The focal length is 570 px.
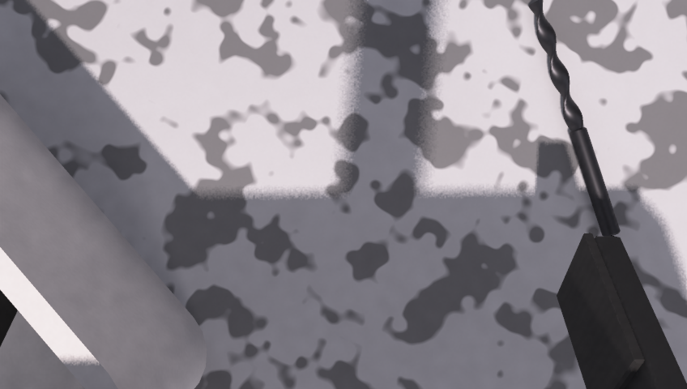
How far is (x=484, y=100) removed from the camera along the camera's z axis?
0.121m

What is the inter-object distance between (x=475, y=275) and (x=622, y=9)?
0.065m

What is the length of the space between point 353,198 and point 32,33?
0.253 ft

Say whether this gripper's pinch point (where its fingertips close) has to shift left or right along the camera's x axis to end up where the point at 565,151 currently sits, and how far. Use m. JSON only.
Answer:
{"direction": "right", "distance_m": 0.057}

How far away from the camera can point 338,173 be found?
0.394 feet

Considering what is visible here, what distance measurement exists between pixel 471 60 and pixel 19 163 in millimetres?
91

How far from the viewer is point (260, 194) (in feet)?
0.393

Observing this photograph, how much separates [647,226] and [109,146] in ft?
0.377

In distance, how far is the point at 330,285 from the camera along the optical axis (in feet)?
0.391

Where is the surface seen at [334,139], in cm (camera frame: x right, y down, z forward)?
(-0.2, -1.2, 12.0)

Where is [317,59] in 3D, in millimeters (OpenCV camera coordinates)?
(-5, -29, 121)

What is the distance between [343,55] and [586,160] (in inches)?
2.18

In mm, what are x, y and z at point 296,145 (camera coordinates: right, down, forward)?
(-10, -10, 120)

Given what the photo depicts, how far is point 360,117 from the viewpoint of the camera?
12.1 centimetres

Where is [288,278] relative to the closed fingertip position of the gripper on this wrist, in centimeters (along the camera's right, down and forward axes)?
(-0.2, 0.6, 2.6)

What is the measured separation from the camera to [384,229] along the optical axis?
0.120 metres

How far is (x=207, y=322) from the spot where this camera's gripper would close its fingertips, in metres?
0.035

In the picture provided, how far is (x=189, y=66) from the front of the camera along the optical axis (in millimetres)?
121

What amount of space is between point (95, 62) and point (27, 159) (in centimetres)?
2.7

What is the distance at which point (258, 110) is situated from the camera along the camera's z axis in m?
0.121

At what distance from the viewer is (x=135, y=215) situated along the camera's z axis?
12.0 cm
